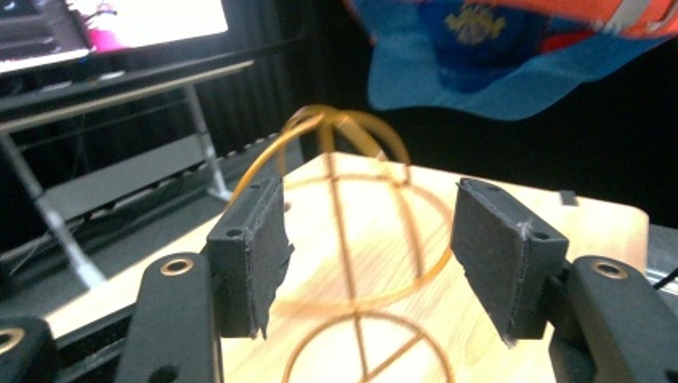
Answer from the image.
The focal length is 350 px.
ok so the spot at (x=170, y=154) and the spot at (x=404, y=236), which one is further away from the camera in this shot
spot at (x=170, y=154)
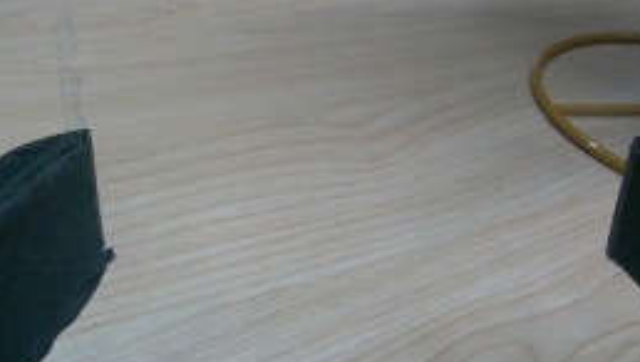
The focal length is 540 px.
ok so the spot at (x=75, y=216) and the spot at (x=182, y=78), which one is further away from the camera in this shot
spot at (x=182, y=78)
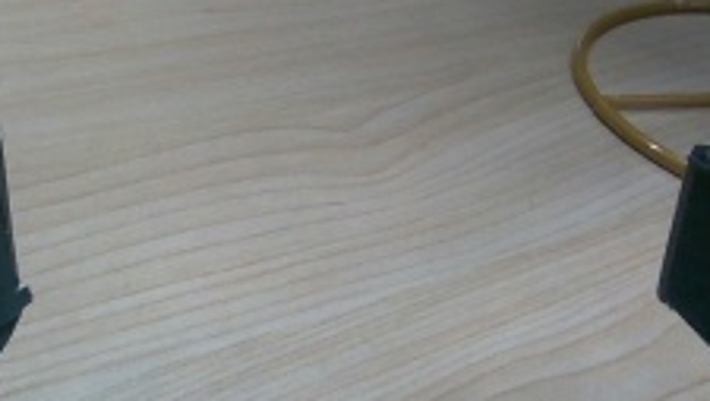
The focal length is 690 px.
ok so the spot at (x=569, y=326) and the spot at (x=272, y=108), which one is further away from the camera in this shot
spot at (x=272, y=108)
